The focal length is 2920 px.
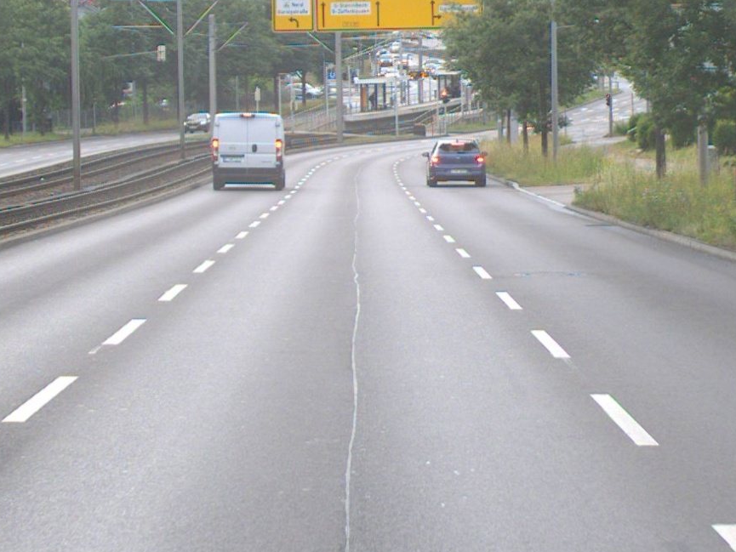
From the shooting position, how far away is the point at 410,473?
530 inches

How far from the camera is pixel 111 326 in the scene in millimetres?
23746

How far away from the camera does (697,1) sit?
54.8 meters

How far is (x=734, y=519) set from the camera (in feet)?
39.0

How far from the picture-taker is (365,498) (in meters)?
12.5
